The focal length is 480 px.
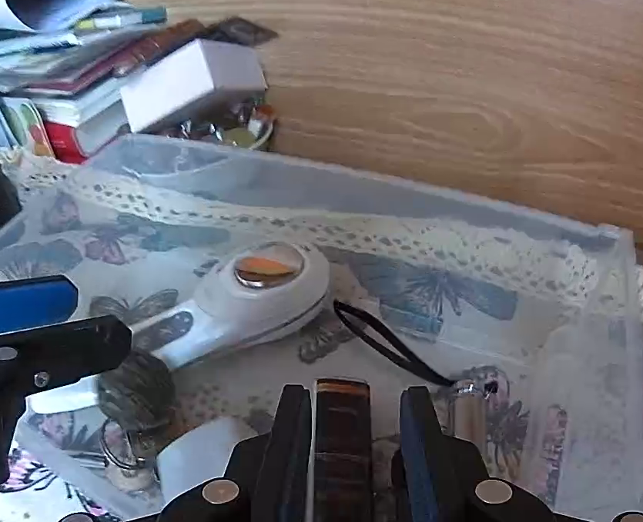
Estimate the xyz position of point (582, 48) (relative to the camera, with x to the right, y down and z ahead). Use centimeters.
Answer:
(15.2, -13.0, 23.2)

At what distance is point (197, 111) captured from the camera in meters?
0.286

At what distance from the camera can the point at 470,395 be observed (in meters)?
0.190

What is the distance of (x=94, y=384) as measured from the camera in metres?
0.184

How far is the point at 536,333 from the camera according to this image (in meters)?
0.220

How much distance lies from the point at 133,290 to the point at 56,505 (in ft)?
0.423

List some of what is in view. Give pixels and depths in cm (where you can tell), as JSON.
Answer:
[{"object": "dark rectangular bottle", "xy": [341, 463], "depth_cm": 15.3}, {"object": "silver flashlight", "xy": [468, 413], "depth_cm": 18.3}, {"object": "dark beaded ball", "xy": [137, 390], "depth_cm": 17.4}, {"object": "clear plastic bin", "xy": [611, 317]}]

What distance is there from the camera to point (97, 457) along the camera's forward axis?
17.7cm

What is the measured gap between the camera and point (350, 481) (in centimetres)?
14.9

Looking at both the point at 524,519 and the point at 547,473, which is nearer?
the point at 524,519

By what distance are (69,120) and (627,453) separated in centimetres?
33.3

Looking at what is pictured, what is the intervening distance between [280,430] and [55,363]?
71 millimetres

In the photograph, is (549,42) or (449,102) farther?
(449,102)

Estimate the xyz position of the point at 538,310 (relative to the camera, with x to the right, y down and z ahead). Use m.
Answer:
(0.114, 0.025, 0.231)

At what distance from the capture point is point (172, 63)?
0.264 metres

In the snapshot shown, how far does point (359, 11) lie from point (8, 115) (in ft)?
0.822

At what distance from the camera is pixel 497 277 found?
9.76 inches

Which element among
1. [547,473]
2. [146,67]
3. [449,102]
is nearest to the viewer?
[547,473]
